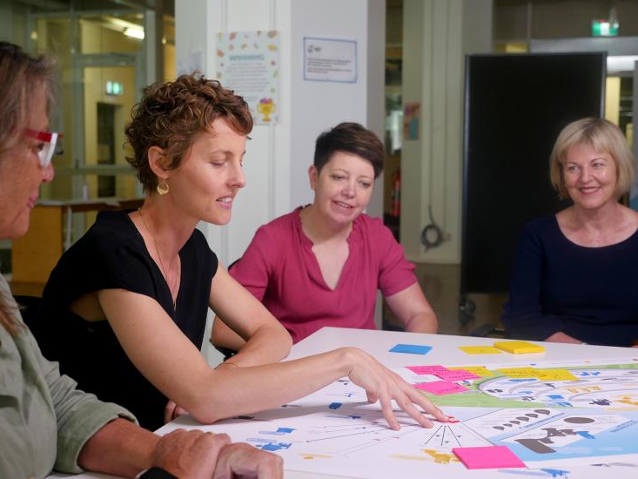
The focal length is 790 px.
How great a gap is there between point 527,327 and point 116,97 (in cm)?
912

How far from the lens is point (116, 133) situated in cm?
1122

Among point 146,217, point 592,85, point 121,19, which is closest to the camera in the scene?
point 146,217

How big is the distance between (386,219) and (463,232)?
18.1ft

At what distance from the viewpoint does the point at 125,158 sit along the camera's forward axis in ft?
7.16

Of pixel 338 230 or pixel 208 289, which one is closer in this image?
pixel 208 289

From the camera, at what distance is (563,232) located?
125 inches

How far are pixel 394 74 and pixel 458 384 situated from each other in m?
12.0

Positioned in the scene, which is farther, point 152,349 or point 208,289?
point 208,289

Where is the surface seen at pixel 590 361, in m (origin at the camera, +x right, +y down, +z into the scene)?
(0.75, 0.34, 2.20)

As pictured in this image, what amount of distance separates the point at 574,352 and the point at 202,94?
4.27 feet

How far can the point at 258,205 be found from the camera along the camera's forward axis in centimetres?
418

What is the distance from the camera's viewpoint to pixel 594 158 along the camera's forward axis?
3.11m

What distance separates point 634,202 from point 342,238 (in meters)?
4.10

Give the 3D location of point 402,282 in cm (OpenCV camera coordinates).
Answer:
(33, 17, 309)

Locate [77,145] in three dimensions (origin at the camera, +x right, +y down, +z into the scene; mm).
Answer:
(-3221, -1245, 10522)

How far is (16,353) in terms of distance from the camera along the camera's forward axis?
4.45 ft

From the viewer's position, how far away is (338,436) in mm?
1544

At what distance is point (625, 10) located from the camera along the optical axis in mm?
11190

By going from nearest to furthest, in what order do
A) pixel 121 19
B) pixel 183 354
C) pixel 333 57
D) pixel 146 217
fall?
1. pixel 183 354
2. pixel 146 217
3. pixel 333 57
4. pixel 121 19

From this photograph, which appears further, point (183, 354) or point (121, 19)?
point (121, 19)

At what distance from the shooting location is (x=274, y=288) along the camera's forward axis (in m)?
3.00

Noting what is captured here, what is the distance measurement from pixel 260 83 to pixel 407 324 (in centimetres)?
170
